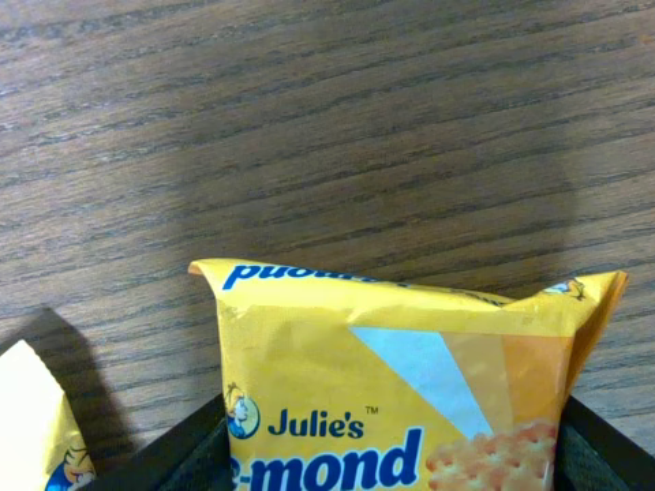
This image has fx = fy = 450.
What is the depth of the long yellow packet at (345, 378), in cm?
7.4
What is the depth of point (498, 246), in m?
0.09
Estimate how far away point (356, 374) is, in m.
0.07
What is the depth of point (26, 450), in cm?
8.2
